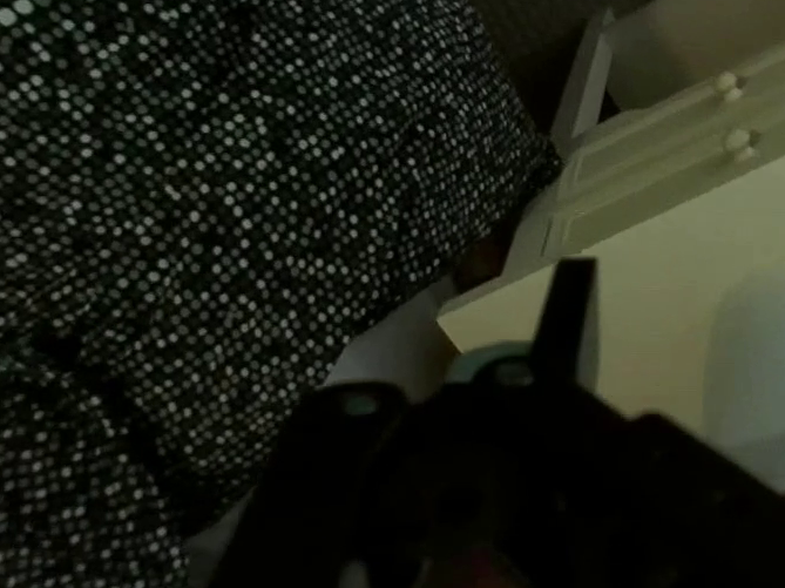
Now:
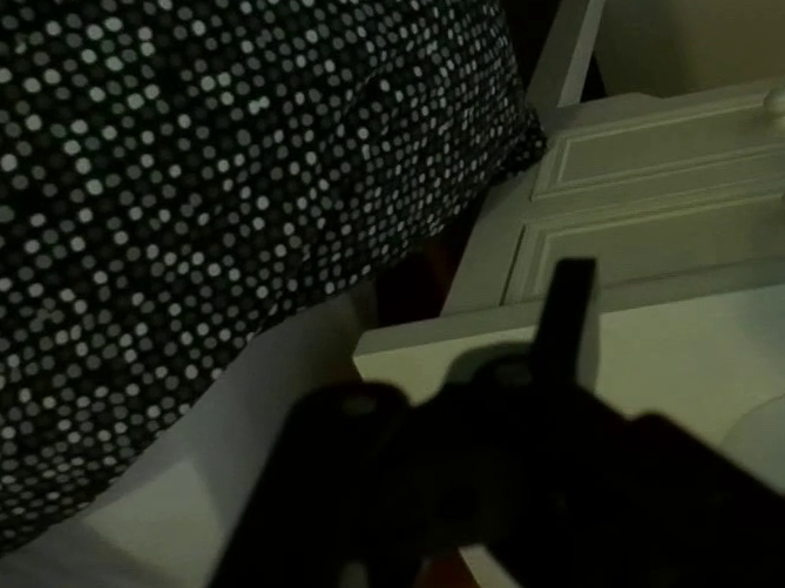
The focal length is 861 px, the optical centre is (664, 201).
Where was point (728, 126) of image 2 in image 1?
[693, 111]
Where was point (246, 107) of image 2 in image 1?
[330, 155]
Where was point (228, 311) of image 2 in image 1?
[345, 295]
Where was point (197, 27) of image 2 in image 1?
[290, 109]
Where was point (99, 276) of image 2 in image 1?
[259, 283]
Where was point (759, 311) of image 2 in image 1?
[703, 214]
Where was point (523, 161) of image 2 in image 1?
[547, 177]
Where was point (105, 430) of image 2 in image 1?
[282, 389]
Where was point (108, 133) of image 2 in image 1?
[248, 187]
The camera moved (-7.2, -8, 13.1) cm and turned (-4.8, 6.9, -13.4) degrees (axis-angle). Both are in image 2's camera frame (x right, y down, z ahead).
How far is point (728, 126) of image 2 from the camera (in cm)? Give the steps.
Match in image 1: (693, 111)
Lens distortion: small
Without the rotation = (693, 111) rotated by (4.8, -6.9, 13.4) degrees = (619, 35)
Shift in x = 619 - 728 = -109 px
Pixels from centre = 619 - 664 = -45 px
Depth = (focal length · move right - pixels from centre · move ahead) / shift = (861 · (-7.2) - (-45) · 13.1) / (-109) = (-6199.2 - (-589.5)) / (-109) = -5609.7 / (-109) = 51.5 cm
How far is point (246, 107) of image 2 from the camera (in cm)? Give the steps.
Match in image 1: (330, 155)
Lens distortion: small
Without the rotation = (330, 155) rotated by (4.8, -6.9, 13.4) degrees = (230, -16)
Shift in y = -16 - 107 = -123 px
Pixels from centre = -16 - 201 = -217 px
Depth = (focal length · move down - pixels from centre · move ahead) / shift = (861 · (-8) - (-217) · 13.1) / (-123) = (-6888 - (-2842.7)) / (-123) = -4045.3 / (-123) = 32.9 cm
